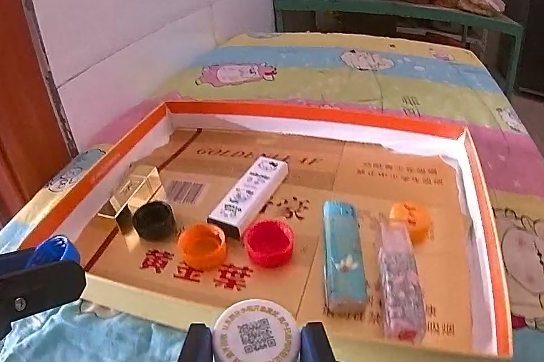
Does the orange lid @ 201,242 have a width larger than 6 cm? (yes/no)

No.

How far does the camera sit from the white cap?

The camera is 12.1 cm from the white cap.

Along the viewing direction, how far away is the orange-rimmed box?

About 34.5 cm from the camera.

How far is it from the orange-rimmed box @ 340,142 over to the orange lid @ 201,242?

17.3 cm or so.

